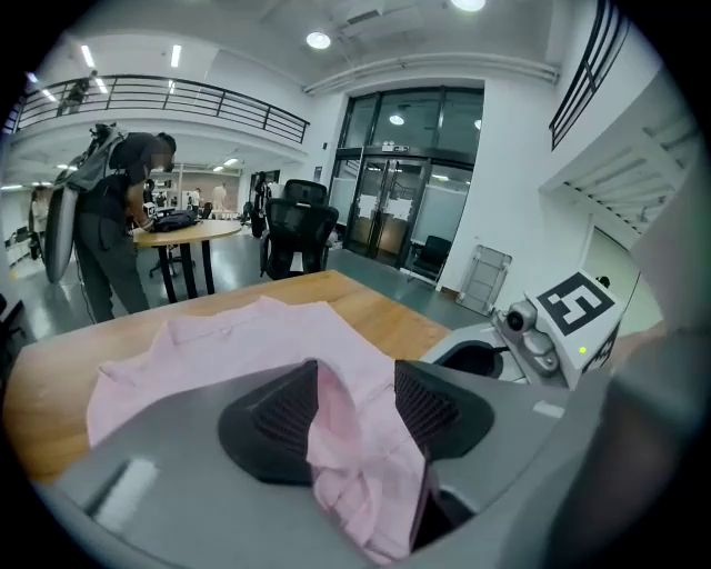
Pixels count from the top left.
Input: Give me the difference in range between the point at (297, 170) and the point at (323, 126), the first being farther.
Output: about 3 ft
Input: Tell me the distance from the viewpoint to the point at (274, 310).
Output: about 1 ft
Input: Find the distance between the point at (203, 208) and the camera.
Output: about 11 ft
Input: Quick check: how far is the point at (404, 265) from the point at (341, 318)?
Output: about 12 ft
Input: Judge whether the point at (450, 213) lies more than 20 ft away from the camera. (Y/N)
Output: N
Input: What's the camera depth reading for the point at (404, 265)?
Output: about 12 ft
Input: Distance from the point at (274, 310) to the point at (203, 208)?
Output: about 17 ft
